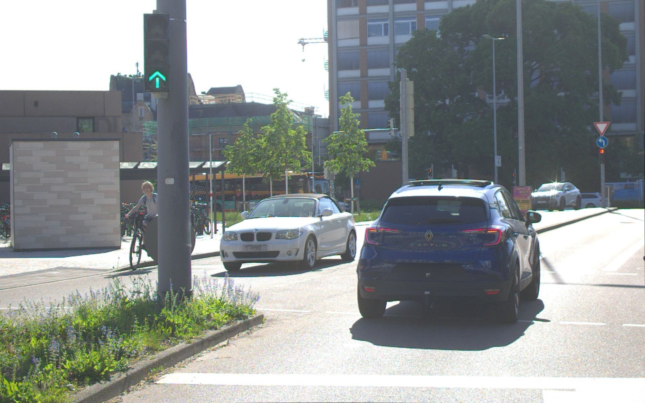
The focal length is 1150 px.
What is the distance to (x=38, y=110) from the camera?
218 feet

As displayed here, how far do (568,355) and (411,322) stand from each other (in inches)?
107

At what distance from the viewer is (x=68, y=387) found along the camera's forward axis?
7961mm

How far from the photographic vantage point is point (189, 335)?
10.6 meters

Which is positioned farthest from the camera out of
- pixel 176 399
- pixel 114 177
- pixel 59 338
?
pixel 114 177

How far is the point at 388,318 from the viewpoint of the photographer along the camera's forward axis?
13.3m

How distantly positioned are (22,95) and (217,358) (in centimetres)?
5867

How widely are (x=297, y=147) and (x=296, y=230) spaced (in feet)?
93.8

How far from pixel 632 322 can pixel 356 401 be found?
587 centimetres

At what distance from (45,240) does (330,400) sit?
73.9 feet

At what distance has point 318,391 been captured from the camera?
8.73 m

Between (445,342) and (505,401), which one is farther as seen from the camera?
(445,342)

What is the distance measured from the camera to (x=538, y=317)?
1350cm

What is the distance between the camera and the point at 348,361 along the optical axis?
10121 millimetres

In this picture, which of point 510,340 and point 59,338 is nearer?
point 59,338

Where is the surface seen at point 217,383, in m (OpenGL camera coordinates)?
(-0.80, -1.43, -8.93)

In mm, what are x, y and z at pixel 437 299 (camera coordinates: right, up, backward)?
(1226, -1063, -12055)

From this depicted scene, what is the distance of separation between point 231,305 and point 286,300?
109 inches

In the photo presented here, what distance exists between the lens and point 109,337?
10243 millimetres

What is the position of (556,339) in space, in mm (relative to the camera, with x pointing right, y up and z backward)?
(2380, -1426, -11597)

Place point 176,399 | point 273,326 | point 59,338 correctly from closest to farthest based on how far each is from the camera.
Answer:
1. point 176,399
2. point 59,338
3. point 273,326

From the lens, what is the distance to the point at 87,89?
2642 inches

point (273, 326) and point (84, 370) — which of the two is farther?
point (273, 326)
